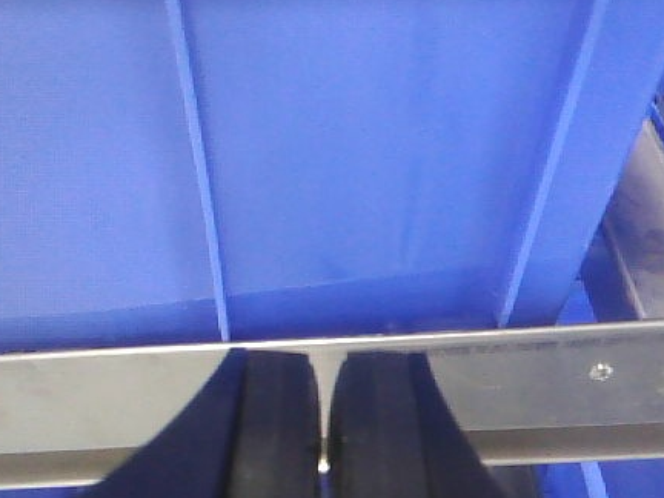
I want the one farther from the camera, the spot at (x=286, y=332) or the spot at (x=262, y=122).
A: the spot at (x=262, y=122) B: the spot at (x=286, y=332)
B
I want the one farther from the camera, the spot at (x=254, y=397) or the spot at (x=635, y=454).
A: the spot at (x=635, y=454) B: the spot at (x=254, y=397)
A
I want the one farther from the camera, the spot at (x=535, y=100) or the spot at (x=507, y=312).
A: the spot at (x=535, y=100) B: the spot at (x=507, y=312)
B
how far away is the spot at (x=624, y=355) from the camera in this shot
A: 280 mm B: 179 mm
A
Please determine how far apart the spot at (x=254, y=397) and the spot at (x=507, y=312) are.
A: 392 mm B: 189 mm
B
